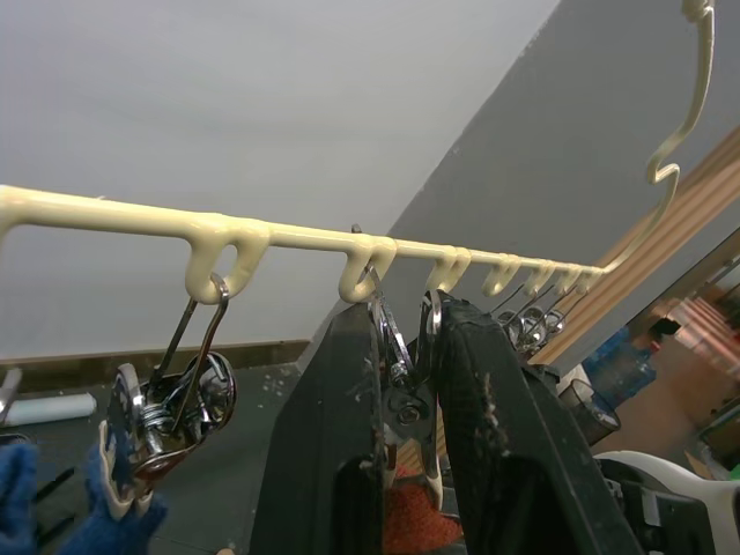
The clip near x=406, y=399 has a depth from the camera of nine centimetres.
Pixel x=370, y=103 has a depth from the camera of eighty-three centimetres.
Pixel x=361, y=72 has a depth from the camera of seventy-seven centimetres.
Pixel x=68, y=392 has a depth from the camera of ninety-four centimetres.
